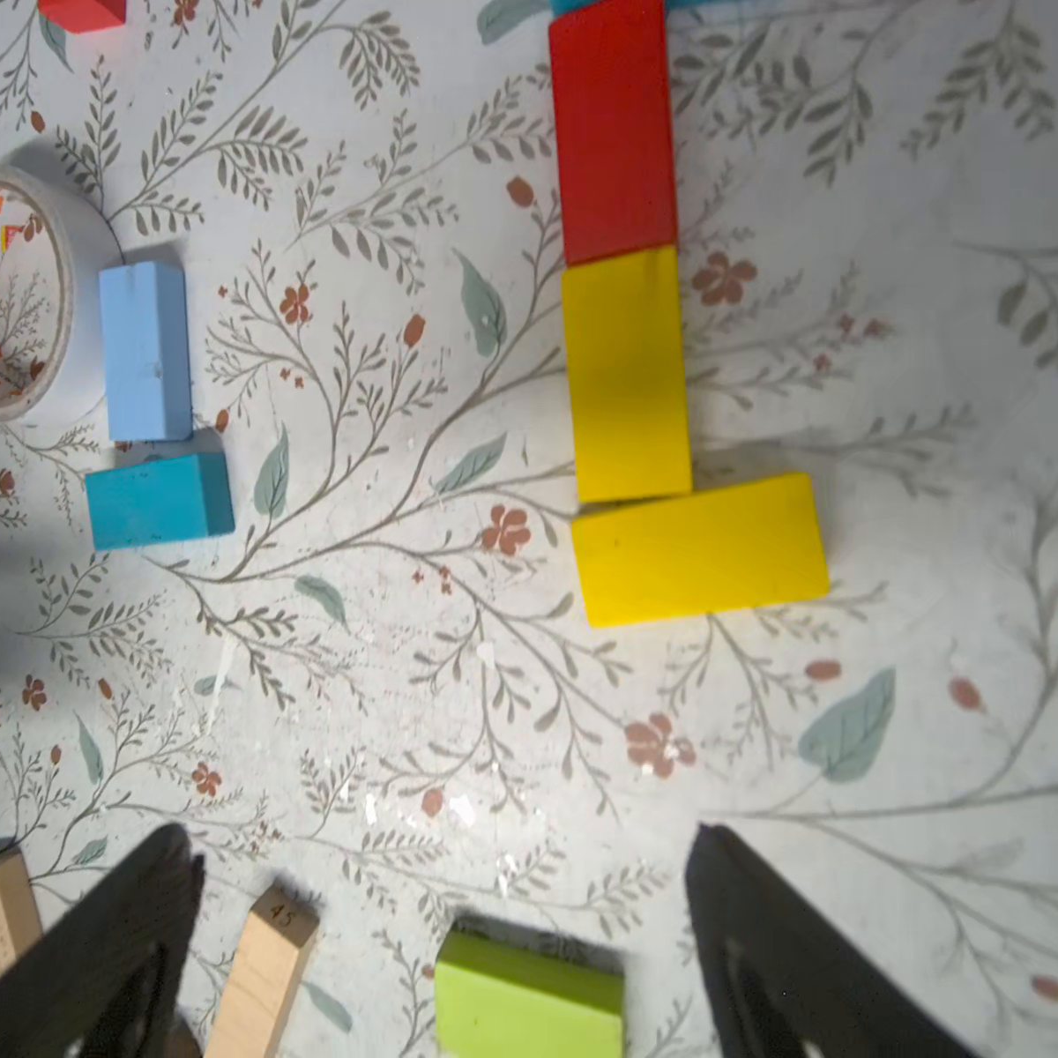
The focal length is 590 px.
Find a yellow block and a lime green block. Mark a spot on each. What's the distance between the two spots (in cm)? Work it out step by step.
Yellow block: pixel (723, 548), depth ≈ 15.5 cm
Lime green block: pixel (523, 1004), depth ≈ 18.8 cm
Offset across the image ≈ 14.5 cm
Depth offset = 18.8 - 15.5 = 3.3 cm
Total distance = √(offset across the image² + depth offset²) = √(14.5² + 3.3²) = 14.9 cm
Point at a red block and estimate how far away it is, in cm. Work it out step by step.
Position in the image: (611, 38)
Edge pixels: (556, 134), (671, 127)
Apparent size = √((671 - 556)² + (134 - 127)²) = 115 px
Actual size ≈ 2.9 cm
Depth = focal length × actual size / apparent size = 590 × 2.9 / 115 = 14.9 cm
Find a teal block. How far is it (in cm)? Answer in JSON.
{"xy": [165, 501], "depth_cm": 22.3}
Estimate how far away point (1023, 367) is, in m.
0.14
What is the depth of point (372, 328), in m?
0.20
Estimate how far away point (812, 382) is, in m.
0.16
